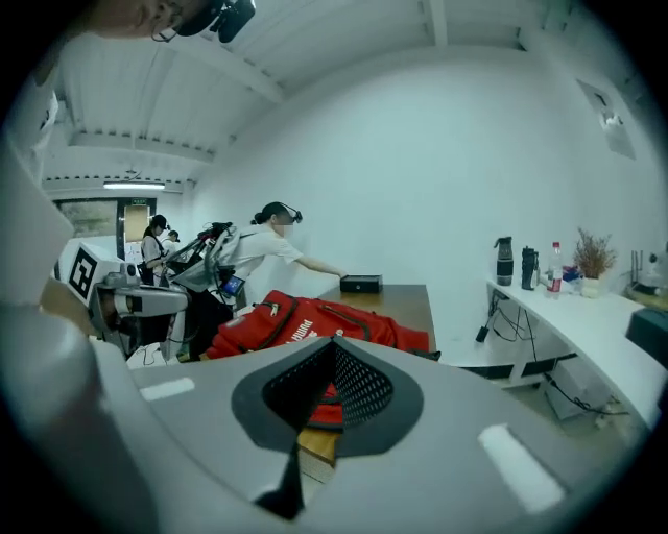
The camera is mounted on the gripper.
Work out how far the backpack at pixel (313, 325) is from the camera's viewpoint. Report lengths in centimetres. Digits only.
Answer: 34.3
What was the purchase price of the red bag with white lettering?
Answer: The photo cannot show its price.
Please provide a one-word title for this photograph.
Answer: Workspace
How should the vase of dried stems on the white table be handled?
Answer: Gently, holding the vase upright.
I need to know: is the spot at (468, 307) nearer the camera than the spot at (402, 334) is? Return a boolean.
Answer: False
